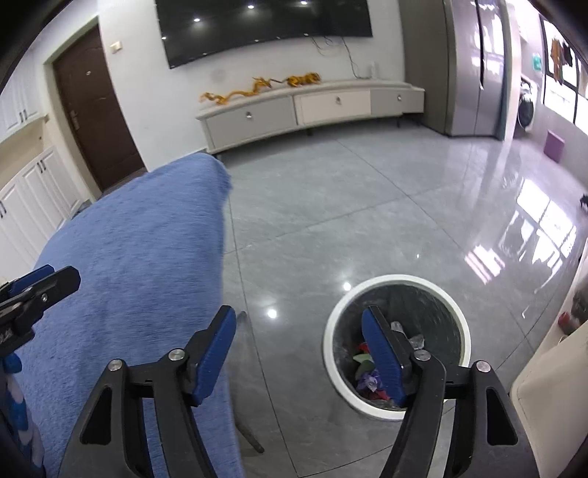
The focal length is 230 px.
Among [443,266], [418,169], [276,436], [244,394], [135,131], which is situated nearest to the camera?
[276,436]

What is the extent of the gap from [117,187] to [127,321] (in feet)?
8.335

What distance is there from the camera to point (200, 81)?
1187 millimetres

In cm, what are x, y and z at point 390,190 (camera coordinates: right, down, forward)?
(44.9, -29.4, 101.3)

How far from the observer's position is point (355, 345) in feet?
1.459

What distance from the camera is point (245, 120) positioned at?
4.205ft

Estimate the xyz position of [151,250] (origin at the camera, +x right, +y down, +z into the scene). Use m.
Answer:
(-0.163, 0.000, 0.215)

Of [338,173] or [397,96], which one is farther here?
[397,96]

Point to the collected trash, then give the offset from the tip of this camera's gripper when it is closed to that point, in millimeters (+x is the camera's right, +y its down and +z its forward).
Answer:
(368,378), offset (139, 221, 260)

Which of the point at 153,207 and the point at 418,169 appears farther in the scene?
the point at 418,169

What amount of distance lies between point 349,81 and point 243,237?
1.494 meters

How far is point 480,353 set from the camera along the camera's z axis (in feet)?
1.494

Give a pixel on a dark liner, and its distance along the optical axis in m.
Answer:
(401, 301), 0.413 m

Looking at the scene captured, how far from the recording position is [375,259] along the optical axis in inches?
29.57

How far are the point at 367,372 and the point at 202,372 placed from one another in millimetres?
449

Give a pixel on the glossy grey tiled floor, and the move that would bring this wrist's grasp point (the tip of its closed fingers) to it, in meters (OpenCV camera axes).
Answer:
(348, 205), offset (0.220, -0.234, 0.839)

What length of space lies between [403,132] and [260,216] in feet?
4.668

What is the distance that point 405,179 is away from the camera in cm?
106.6

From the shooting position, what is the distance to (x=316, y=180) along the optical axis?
1.143 m

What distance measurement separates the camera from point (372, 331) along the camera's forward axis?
9.7cm
